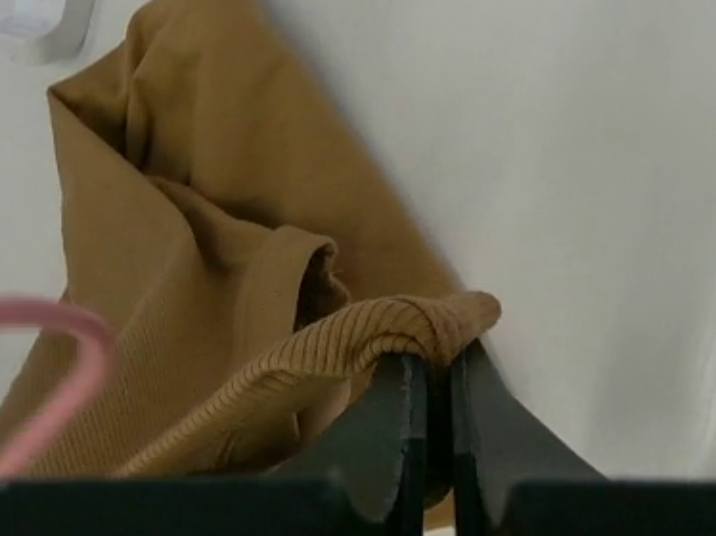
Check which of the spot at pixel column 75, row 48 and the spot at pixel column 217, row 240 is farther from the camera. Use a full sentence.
Of the spot at pixel column 75, row 48 and the spot at pixel column 217, row 240, the more distant from the viewpoint is the spot at pixel column 75, row 48.

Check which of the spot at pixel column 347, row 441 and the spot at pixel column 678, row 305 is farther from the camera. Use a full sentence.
Of the spot at pixel column 347, row 441 and the spot at pixel column 678, row 305, the more distant from the viewpoint is the spot at pixel column 678, row 305.

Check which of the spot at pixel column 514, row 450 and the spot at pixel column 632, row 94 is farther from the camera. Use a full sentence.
Of the spot at pixel column 514, row 450 and the spot at pixel column 632, row 94, the more distant from the viewpoint is the spot at pixel column 632, row 94.

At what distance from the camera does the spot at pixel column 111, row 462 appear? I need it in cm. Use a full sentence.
Along the camera's viewing axis, the spot at pixel column 111, row 462 is 29.6cm out.

